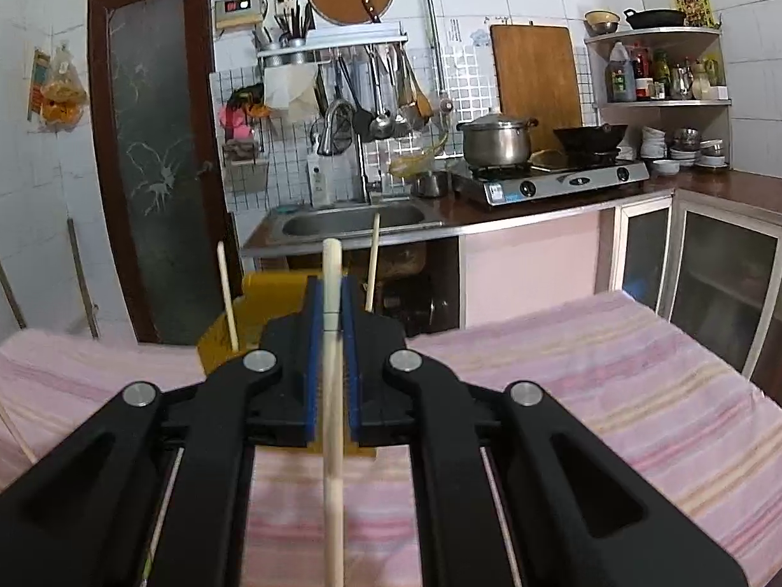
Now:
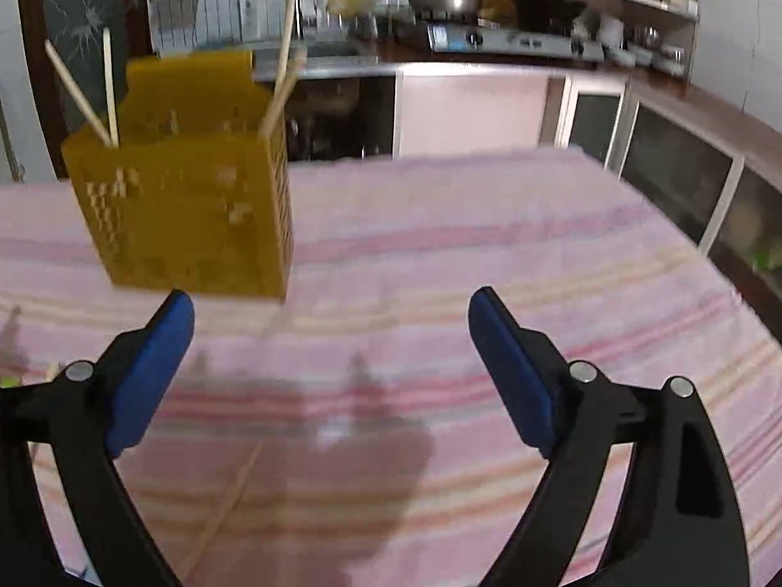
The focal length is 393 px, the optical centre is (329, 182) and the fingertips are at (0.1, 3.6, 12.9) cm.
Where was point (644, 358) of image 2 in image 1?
[666, 468]
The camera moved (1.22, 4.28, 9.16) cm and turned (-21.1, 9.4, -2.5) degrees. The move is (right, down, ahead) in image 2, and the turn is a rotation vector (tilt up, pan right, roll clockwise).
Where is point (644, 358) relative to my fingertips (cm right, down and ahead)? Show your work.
In image 1: (666, 468)
Lens distortion: too large to triangulate
Depth ≈ 18.9 cm
Right of the camera ≈ 22.4 cm
Down from the camera ≈ 12.5 cm
Offset = (right, down, depth) - fingertips = (22.4, 12.5, 18.9) - (0.1, 3.6, 12.9) = (22.3, 8.9, 6.0) cm
If I closed now, would that point be between the fingertips? no
